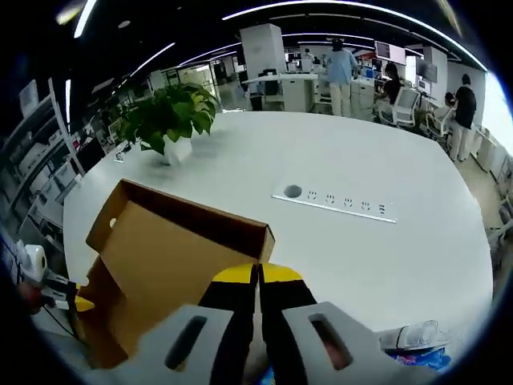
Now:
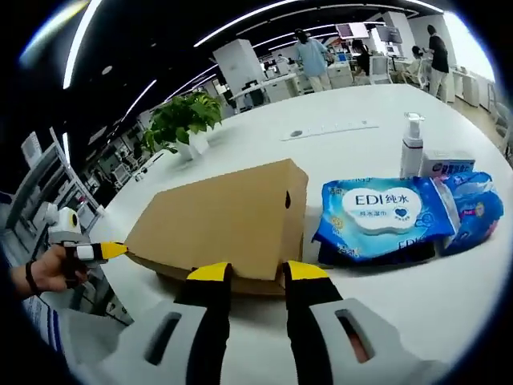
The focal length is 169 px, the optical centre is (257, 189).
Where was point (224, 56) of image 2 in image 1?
[251, 37]
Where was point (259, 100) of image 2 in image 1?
[272, 90]
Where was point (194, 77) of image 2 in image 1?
[214, 49]
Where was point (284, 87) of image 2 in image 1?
[301, 87]
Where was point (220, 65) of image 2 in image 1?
[243, 44]
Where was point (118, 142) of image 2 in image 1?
[122, 95]
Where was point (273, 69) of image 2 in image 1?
[296, 63]
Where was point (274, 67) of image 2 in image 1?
[298, 61]
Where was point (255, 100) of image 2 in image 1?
[268, 89]
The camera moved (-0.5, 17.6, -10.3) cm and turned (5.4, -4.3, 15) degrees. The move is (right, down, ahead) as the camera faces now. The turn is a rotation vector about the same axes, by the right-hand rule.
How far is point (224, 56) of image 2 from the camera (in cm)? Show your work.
Same point in image 1: (251, 37)
Lens distortion: too large to triangulate
Depth by eye ~ 404.9 cm
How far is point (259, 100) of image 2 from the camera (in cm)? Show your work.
Same point in image 1: (272, 90)
Lens distortion: too large to triangulate
Depth by eye ~ 418.5 cm
